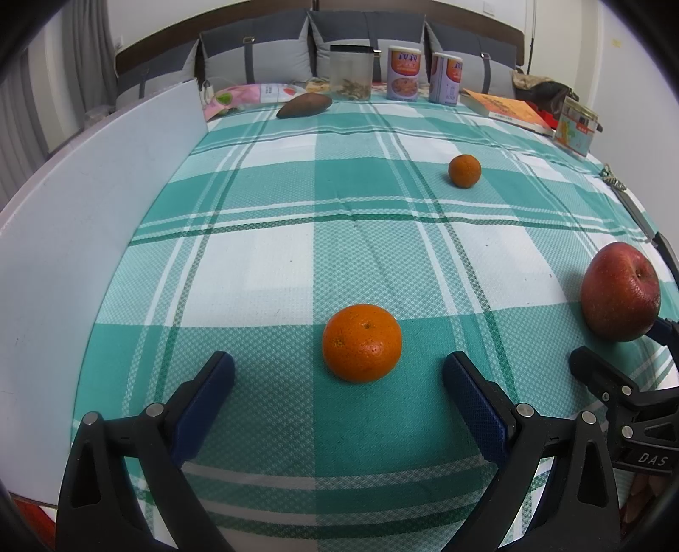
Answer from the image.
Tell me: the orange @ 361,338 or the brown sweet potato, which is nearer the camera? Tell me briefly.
the orange
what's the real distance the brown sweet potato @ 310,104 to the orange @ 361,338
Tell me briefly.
Around 14.6in, point to point.
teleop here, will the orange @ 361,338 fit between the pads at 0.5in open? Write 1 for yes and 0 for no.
0
